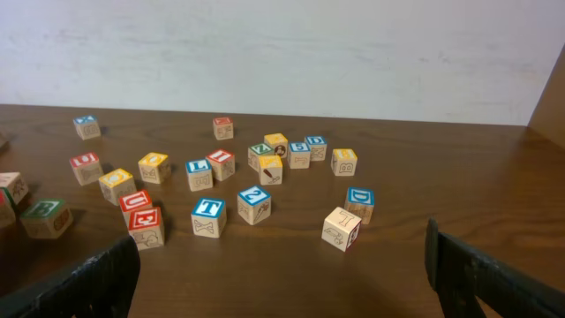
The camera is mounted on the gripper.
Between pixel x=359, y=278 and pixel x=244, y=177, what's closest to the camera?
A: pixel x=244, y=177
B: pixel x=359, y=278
B
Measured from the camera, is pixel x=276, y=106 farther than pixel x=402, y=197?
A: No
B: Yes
B
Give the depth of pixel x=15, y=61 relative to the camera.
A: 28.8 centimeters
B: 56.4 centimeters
B
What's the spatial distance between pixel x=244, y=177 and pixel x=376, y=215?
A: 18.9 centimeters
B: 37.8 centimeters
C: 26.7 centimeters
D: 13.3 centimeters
A
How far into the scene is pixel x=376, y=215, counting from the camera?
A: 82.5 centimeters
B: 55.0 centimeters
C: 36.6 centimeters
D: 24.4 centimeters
C
